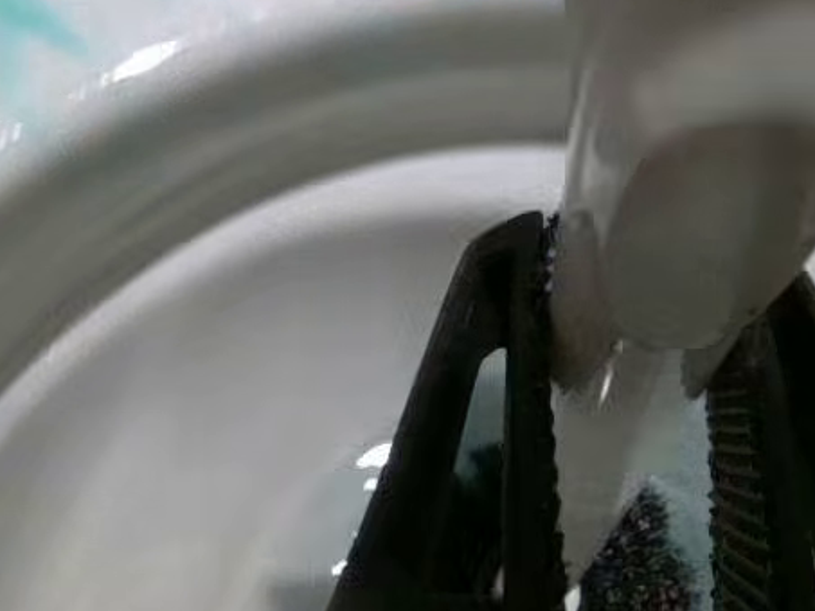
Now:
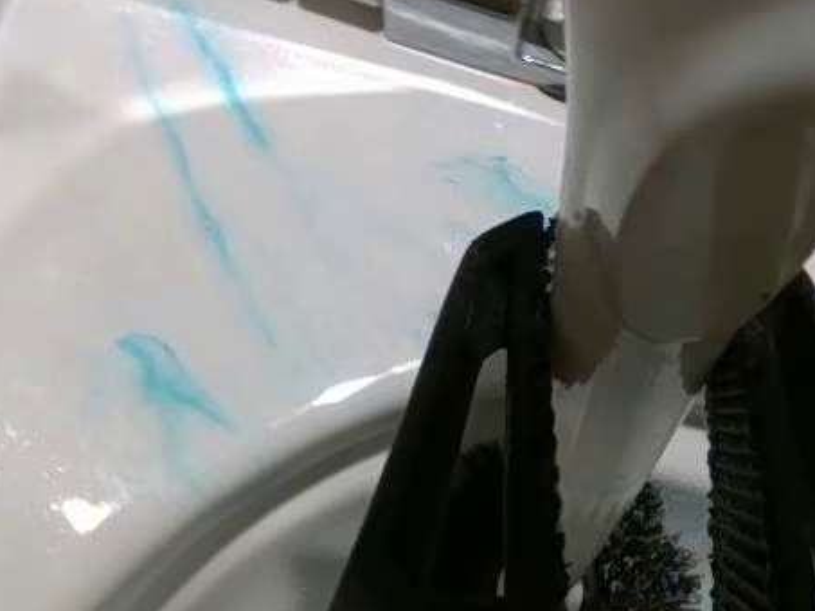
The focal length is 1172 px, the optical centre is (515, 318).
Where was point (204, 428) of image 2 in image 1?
[48, 55]
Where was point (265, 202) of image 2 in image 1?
out of view
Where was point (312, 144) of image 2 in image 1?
out of view
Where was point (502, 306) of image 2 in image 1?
on the gripper
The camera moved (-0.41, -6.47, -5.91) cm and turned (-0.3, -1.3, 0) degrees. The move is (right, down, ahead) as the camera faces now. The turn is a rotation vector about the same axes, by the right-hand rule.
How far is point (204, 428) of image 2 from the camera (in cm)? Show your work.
In image 1: (48, 55)
Lens distortion: small
Corrected for the turn = (48, 55) rotated by (0.3, 1.3, 0) degrees = (78, 51)
Parallax in y = 51 − 428 = -377 px
Pixels from centre = 51 − 318 = -267 px
Depth = (focal length × move down − pixels from centre × move ahead) ÷ parallax = (1172 × (-6.47) − (-267) × (-5.91)) ÷ (-377) = (-7582.84 − 1577.97) ÷ (-377) = -9160.81 ÷ (-377) = 24.3 cm
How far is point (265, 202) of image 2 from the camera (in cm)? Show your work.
In image 1: out of view, so can't triangulate
Depth by eye ≈ 25.2 cm
